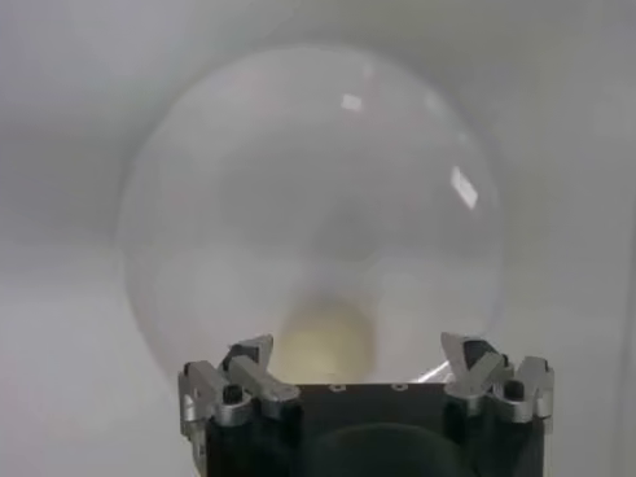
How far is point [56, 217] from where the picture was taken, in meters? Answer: Somewhere near 0.327 meters.
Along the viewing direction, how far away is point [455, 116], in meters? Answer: It's roughly 0.386 meters from the lens.
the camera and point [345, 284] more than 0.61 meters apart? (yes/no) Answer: no
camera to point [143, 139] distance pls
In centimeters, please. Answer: It's about 33.6 centimeters away.
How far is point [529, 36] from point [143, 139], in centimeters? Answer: Roughly 36.0 centimeters.
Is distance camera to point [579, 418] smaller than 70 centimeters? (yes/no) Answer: yes
